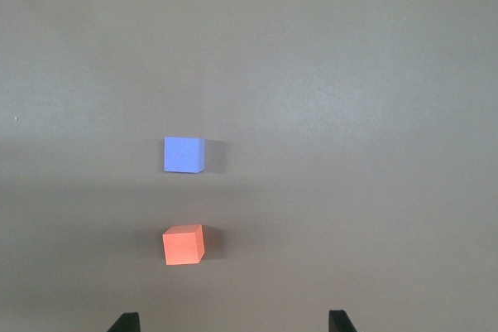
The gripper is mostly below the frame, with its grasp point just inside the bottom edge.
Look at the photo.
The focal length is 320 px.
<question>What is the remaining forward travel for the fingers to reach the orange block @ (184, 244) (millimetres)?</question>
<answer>424 mm</answer>
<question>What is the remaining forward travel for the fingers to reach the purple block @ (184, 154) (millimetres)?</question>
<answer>406 mm</answer>
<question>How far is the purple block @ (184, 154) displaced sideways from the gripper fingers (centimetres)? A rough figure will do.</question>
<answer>Left: 11 cm</answer>
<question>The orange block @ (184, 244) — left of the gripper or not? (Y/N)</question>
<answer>Y</answer>
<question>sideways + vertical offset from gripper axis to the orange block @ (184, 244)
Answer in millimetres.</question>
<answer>Left: 118 mm, then down: 72 mm</answer>
